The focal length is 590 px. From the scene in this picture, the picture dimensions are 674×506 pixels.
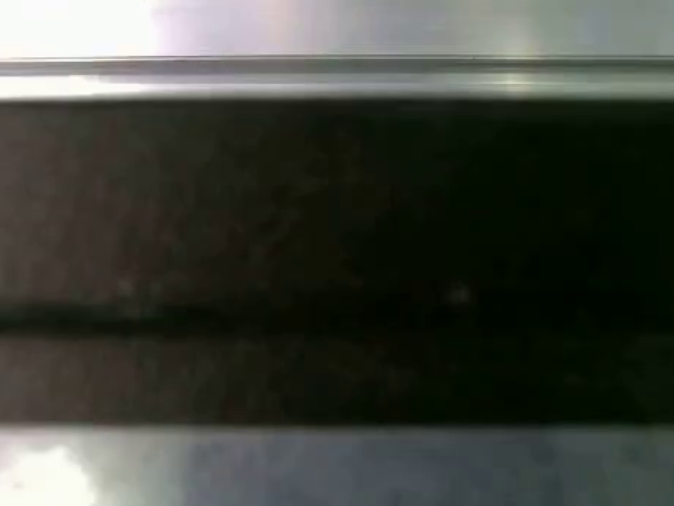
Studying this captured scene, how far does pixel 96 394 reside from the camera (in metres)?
0.175

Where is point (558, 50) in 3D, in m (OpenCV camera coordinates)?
(0.075, -0.069, 0.204)

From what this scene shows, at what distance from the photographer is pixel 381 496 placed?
0.178 meters

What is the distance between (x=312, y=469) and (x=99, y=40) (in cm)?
15.9

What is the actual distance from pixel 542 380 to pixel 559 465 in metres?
0.026

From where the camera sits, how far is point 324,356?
0.597 feet

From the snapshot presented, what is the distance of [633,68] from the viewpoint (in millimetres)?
206

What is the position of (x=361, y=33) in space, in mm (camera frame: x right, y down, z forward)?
(8, -75, 202)

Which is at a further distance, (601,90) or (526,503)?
(601,90)

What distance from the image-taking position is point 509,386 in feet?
0.598

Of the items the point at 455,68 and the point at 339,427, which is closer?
the point at 339,427

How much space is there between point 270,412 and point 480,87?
0.423 ft

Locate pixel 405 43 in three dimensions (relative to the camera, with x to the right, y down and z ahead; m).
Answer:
(0.023, -0.072, 0.202)

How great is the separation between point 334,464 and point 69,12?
17.5cm

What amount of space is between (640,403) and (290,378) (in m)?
0.108

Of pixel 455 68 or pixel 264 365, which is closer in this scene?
pixel 264 365

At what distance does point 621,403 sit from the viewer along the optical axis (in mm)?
184

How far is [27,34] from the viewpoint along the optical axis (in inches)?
7.67

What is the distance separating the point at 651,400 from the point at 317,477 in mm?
106

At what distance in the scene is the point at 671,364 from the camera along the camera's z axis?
0.609ft

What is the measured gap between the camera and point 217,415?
181 millimetres
